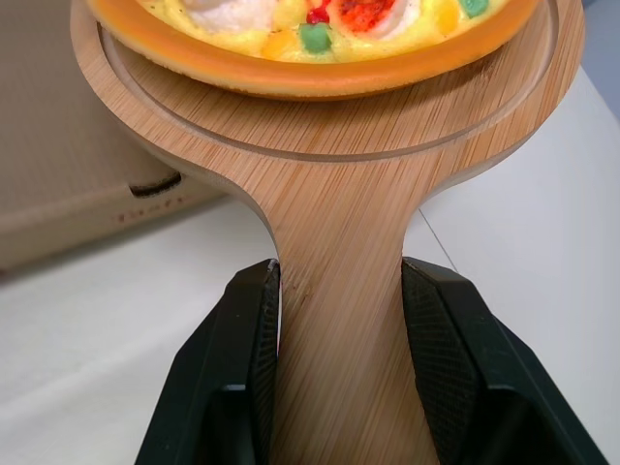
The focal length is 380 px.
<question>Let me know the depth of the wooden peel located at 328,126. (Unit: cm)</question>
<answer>11.4 centimetres</answer>
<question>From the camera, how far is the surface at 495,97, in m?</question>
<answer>0.122 metres</answer>
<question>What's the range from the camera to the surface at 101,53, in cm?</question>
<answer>12.6 centimetres</answer>
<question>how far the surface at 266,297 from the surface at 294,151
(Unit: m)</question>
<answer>0.051 metres</answer>
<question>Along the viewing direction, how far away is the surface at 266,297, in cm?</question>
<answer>7.5 centimetres</answer>
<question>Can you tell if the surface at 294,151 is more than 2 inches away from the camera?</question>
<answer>yes</answer>
